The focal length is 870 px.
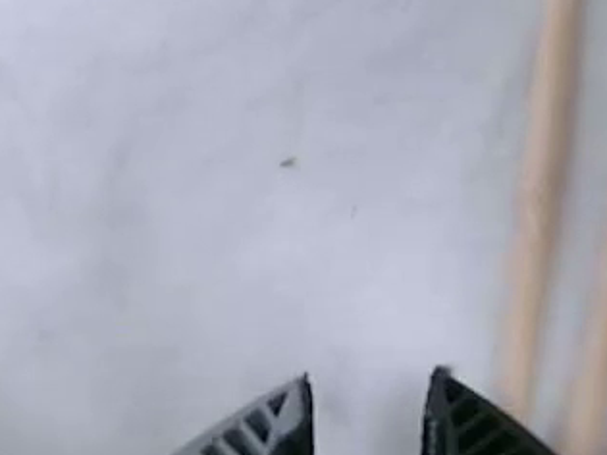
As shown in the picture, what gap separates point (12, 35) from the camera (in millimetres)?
146

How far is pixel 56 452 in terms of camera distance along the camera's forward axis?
0.167 m

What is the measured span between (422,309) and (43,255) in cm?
6.7

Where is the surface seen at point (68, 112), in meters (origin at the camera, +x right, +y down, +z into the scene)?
(-0.038, -0.019, 0.147)

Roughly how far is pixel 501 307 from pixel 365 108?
0.039 metres

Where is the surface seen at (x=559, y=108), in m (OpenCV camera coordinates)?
(0.039, -0.018, 0.129)

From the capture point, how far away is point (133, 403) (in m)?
0.160

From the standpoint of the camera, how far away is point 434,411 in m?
0.120

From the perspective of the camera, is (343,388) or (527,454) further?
(343,388)

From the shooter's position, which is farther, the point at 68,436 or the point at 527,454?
the point at 68,436

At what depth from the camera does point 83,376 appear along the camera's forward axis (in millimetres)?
161

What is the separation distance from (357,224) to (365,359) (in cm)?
2.4

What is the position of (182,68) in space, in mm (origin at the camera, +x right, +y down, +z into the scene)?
(-19, -25, 141)

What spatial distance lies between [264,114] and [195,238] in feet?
0.081

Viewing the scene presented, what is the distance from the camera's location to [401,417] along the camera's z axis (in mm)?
149

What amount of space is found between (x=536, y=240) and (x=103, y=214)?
0.238 ft

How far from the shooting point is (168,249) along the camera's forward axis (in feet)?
0.492

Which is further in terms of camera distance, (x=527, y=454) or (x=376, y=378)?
(x=376, y=378)

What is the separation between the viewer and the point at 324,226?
0.143 m

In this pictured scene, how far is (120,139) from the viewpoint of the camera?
146 millimetres

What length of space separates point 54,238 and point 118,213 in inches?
0.51
